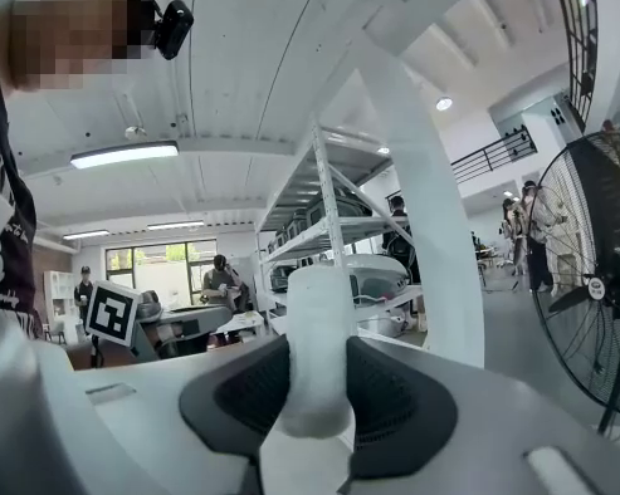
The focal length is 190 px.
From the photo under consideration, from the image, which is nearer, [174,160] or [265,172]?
[174,160]

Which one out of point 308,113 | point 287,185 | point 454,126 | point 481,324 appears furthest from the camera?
point 454,126

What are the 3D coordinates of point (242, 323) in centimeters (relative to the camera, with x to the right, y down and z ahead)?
(-78.0, 86.4, 204.0)

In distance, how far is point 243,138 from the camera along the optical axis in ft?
6.62

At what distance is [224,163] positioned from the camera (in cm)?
248.4

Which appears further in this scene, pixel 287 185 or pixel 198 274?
pixel 198 274

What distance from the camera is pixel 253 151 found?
2.05 meters

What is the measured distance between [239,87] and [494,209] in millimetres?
6891

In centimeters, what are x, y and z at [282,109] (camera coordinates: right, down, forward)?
(-30.2, -139.9, 168.1)

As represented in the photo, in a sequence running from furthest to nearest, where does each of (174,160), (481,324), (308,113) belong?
(174,160)
(308,113)
(481,324)

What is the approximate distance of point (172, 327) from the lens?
0.23 m

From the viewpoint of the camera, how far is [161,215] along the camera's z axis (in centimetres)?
320.1

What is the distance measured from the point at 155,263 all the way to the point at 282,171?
4435 mm

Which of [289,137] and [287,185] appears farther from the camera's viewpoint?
[289,137]

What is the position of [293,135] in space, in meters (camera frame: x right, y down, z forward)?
(-0.214, -1.360, 2.099)

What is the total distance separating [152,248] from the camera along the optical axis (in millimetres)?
4452

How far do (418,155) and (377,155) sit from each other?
282mm

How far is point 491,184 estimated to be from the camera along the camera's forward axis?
146.79 inches

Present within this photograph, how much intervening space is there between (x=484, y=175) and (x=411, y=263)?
15.732ft

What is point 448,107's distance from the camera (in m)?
3.82

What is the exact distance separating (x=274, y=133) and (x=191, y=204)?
242.3 centimetres

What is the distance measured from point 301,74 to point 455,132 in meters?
5.72

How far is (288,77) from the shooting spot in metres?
1.30
